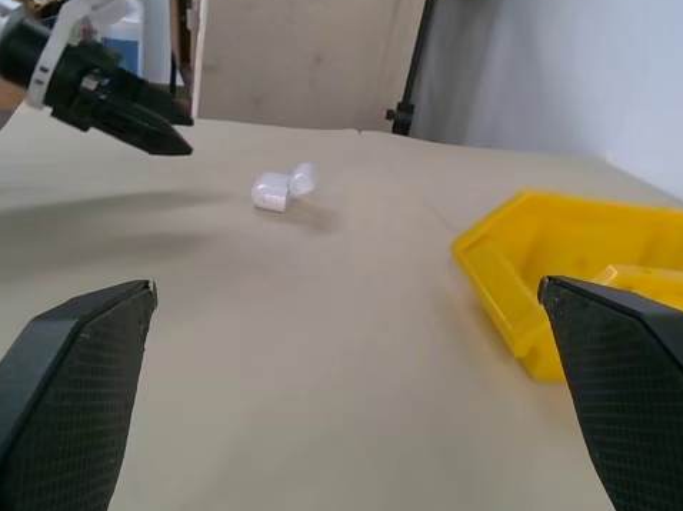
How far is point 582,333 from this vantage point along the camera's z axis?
3.64 inches

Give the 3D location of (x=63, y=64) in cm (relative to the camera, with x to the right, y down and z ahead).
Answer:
(-19.4, -13.3, 38.3)

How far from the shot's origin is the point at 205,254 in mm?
391

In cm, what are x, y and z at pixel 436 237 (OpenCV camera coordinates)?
(8.4, -1.6, 49.8)

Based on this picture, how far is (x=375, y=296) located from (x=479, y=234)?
0.284 ft

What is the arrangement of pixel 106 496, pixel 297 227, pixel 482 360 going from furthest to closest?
pixel 297 227 > pixel 482 360 > pixel 106 496

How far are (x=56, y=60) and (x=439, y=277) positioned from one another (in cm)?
31.4

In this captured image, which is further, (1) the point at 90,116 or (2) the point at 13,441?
(1) the point at 90,116

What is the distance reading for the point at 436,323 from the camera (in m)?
0.365

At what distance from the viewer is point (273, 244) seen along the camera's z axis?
429 millimetres

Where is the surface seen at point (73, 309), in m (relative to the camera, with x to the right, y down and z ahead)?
(-0.039, 0.008, 0.081)

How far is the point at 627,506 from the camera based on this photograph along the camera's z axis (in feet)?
0.254

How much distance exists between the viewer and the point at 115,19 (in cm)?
40.5

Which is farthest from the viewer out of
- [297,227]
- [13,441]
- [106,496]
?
[297,227]

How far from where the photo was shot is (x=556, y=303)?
0.334 ft

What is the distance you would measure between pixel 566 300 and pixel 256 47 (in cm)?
109.6

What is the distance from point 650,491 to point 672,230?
42.8 centimetres

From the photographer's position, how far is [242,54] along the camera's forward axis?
1093 millimetres

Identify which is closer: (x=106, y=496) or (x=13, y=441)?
(x=13, y=441)

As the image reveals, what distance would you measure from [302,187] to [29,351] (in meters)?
0.429

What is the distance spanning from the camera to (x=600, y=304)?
86 mm

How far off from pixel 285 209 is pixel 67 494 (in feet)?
1.429

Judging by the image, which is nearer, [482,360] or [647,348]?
[647,348]
